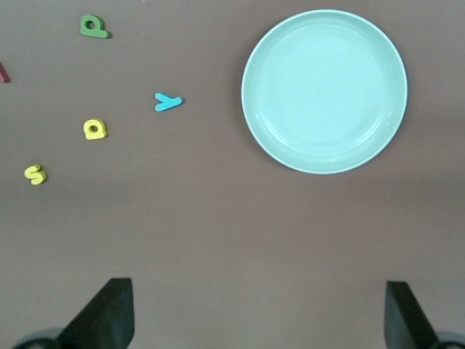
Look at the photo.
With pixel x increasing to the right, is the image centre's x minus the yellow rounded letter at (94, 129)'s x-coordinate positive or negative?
positive
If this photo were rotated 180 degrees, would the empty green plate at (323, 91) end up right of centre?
no
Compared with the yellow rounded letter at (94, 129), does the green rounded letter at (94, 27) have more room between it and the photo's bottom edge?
yes
